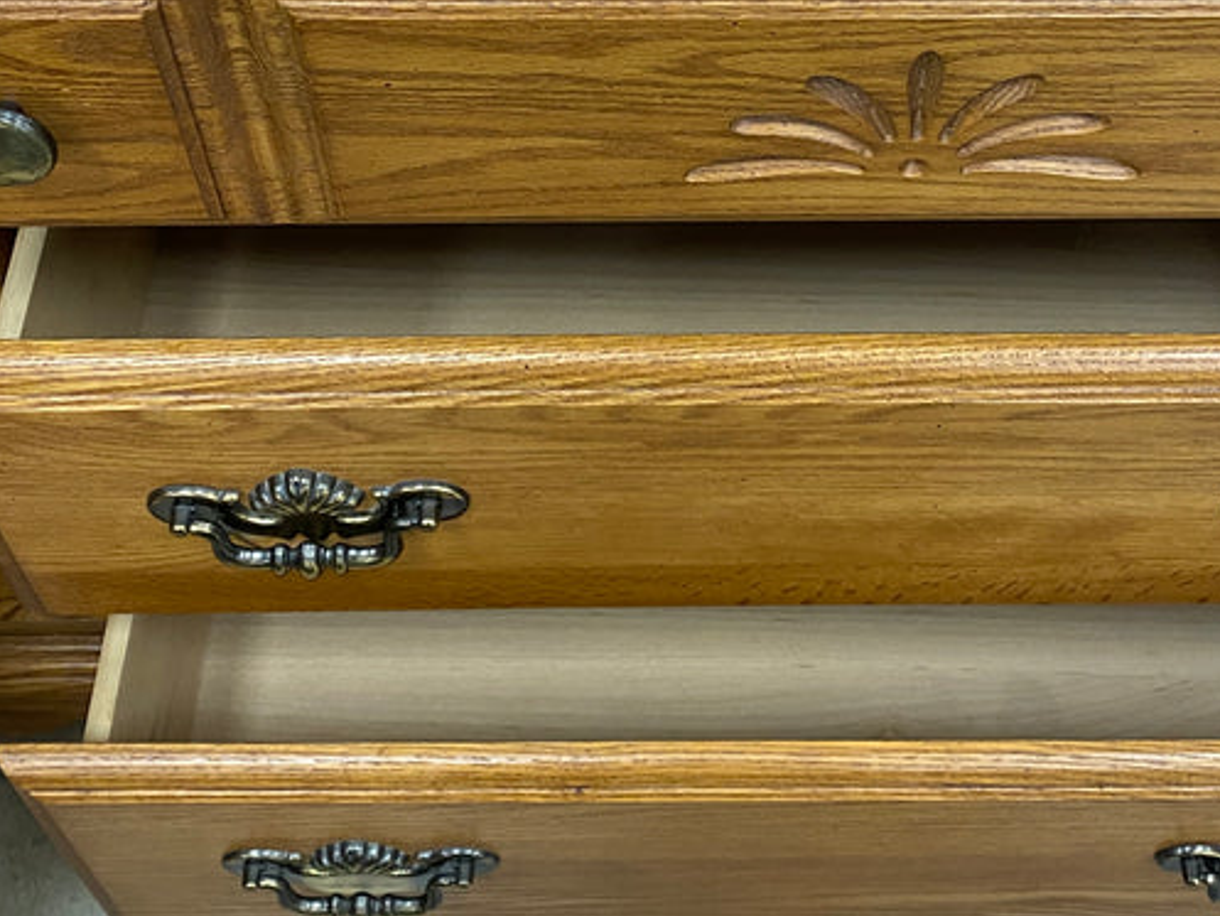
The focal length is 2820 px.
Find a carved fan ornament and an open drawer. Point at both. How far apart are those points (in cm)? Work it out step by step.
Carved fan ornament: pixel (919, 136), depth ≈ 99.5 cm
Open drawer: pixel (816, 764), depth ≈ 109.3 cm
Gap across the image ≈ 24.6 cm
Depth gap = 109.3 - 99.5 = 9.8 cm
Distance = √(gap across the image² + depth gap²) = √(24.6² + 9.8²) = 26.5 cm
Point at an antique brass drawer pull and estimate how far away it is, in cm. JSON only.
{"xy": [308, 519], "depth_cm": 107.0}
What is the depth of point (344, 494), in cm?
105.5
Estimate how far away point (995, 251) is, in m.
1.189
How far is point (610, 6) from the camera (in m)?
0.937
